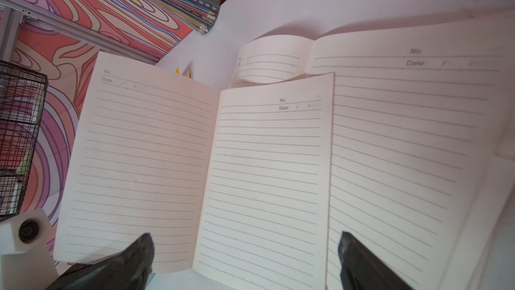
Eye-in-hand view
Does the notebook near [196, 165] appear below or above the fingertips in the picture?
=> above
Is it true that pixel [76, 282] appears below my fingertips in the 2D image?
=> yes
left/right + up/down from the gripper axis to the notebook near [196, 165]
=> left: 0.071 meters, down: 0.060 meters
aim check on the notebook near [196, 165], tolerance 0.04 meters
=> no
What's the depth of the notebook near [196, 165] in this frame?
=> approximately 0.256 meters
